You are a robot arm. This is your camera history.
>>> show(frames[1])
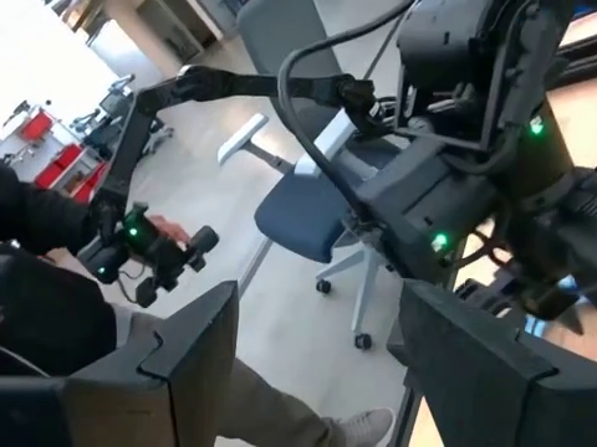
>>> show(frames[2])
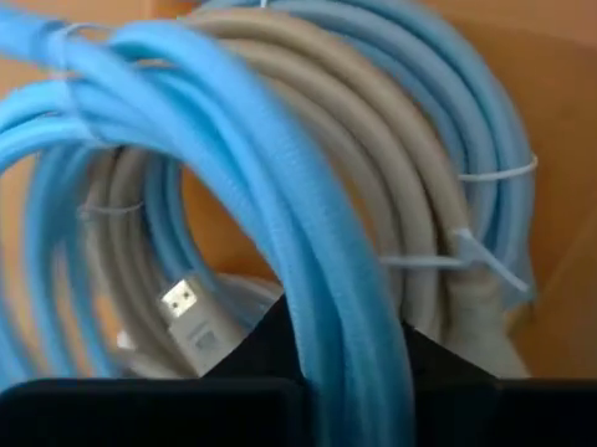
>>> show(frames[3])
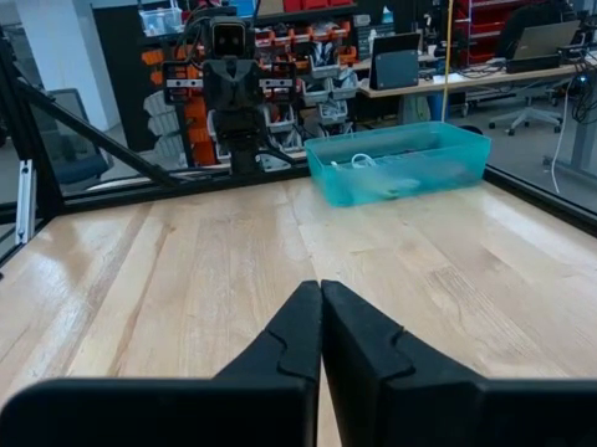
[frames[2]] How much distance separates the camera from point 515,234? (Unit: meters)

about 0.12m

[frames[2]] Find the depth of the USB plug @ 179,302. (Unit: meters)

about 0.12m

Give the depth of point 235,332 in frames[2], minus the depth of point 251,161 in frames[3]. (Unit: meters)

-0.63m

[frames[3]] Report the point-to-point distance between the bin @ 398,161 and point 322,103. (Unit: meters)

about 1.96m

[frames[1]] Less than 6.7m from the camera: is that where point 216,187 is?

yep

